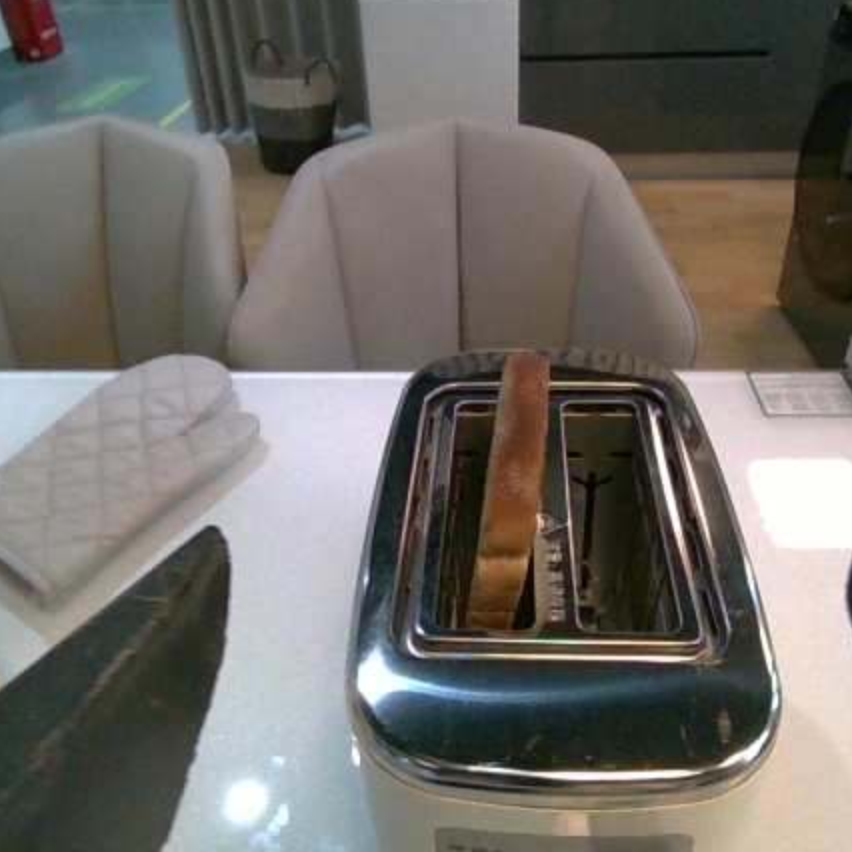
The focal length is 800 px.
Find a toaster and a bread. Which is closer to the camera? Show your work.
Toaster: at (563, 695), depth ≈ 26.4 cm
Bread: at (513, 495), depth ≈ 29.7 cm
Comparison: 26.4 < 29.7
Closer: toaster
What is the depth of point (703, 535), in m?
0.325
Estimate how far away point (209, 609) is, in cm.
9.2
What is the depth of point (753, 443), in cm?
67.7
